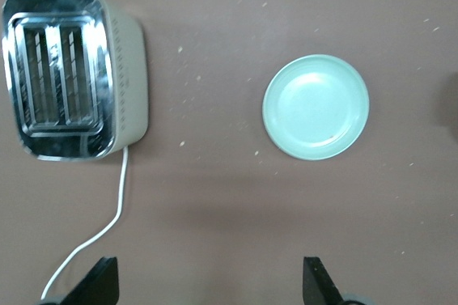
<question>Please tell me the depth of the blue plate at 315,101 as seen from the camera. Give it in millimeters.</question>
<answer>605</answer>
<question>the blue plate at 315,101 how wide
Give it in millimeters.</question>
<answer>198</answer>
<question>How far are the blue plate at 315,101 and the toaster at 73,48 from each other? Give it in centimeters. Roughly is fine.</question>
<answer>43</answer>
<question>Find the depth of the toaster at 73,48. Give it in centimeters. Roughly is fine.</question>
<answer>45</answer>
